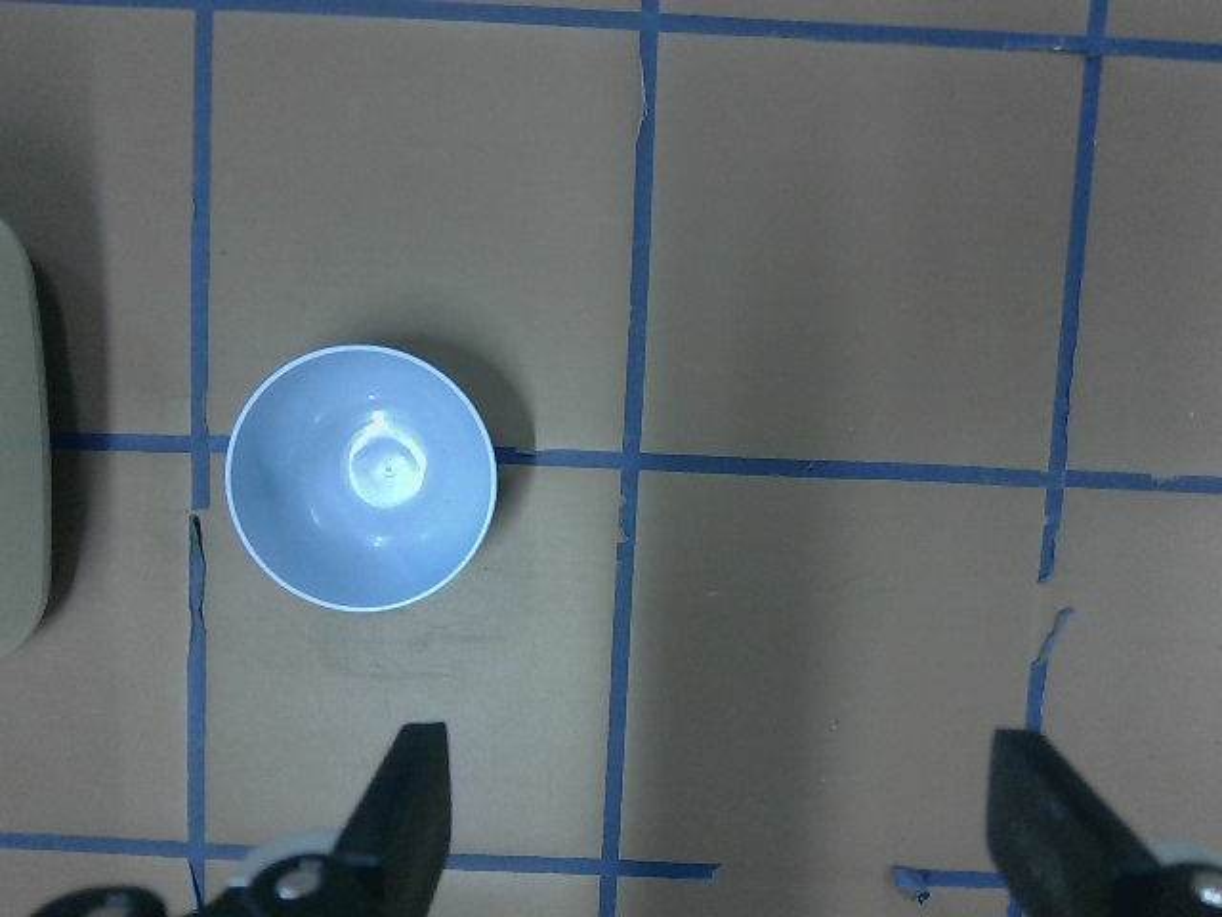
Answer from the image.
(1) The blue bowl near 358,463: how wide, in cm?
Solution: 13.6 cm
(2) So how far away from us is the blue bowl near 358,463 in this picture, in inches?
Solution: 19.7 in
